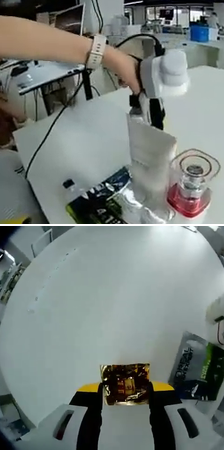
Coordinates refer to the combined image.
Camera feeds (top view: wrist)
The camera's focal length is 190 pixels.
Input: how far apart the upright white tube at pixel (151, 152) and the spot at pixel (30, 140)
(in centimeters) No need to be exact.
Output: 46 centimeters
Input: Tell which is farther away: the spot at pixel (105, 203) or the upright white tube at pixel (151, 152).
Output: the spot at pixel (105, 203)
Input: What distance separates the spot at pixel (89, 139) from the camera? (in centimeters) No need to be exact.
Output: 49 centimeters
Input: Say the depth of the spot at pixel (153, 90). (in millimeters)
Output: 288 millimeters
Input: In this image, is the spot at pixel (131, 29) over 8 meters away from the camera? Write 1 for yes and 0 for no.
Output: 0
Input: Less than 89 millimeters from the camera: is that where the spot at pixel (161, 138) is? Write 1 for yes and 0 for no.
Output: 0
